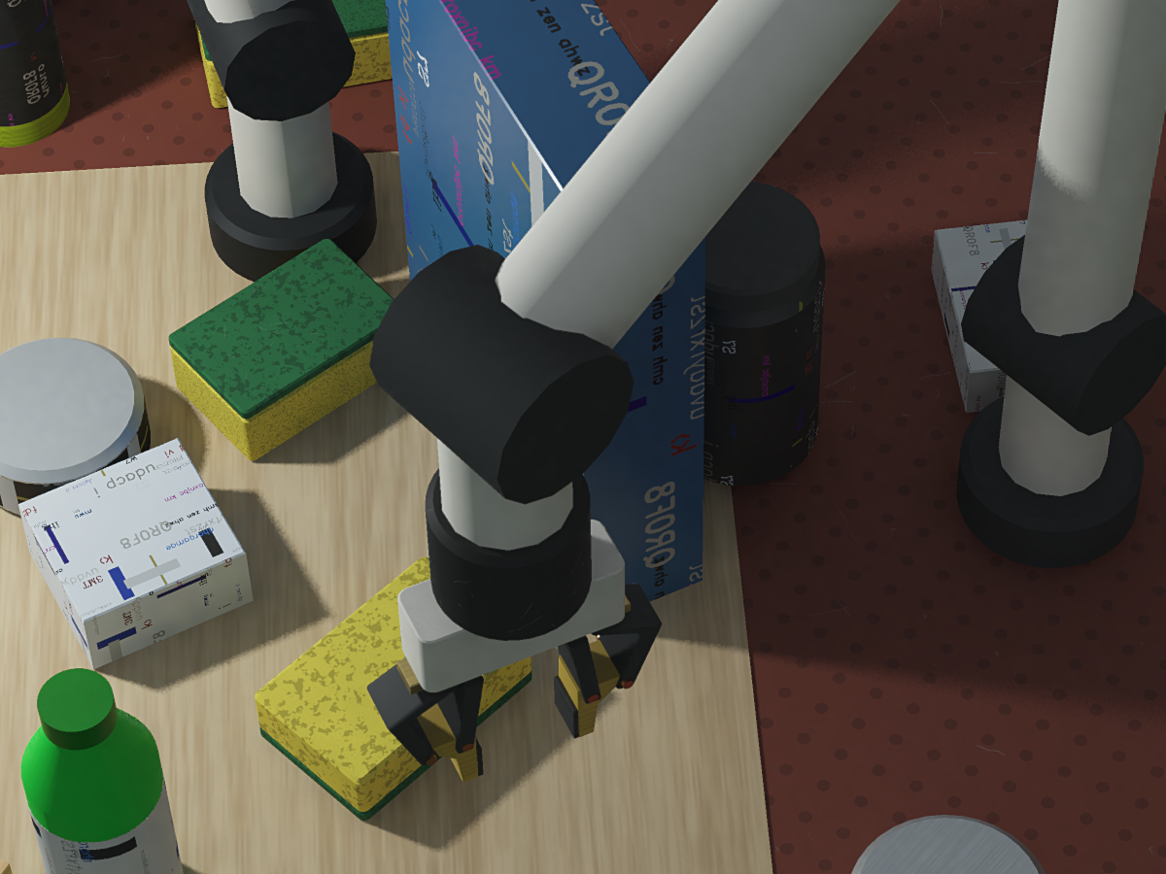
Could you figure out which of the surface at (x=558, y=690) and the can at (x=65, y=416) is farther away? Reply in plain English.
The can at (x=65, y=416) lies farther out.
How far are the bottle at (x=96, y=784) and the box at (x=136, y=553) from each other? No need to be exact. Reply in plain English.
My estimate is 0.2 m.
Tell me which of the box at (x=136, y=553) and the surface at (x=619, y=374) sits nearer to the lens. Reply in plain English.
The surface at (x=619, y=374) is nearer.
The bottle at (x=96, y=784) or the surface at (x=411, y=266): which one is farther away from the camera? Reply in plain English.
I'd go with the surface at (x=411, y=266).
